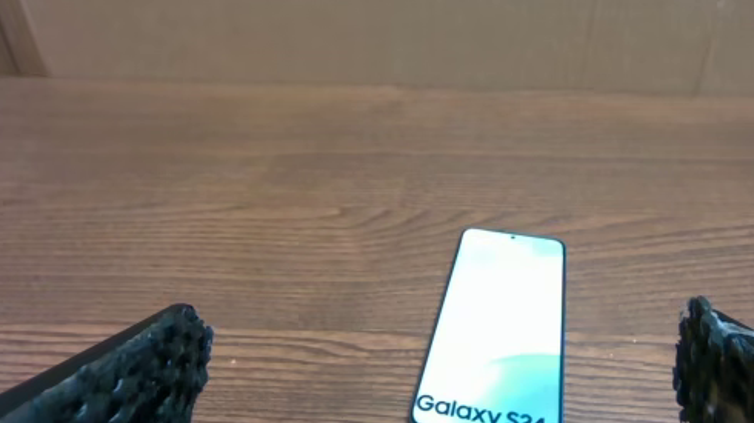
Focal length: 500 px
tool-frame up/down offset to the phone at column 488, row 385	down 6 inches
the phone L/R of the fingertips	right
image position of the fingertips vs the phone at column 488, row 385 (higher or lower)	higher
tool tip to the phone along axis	4 inches
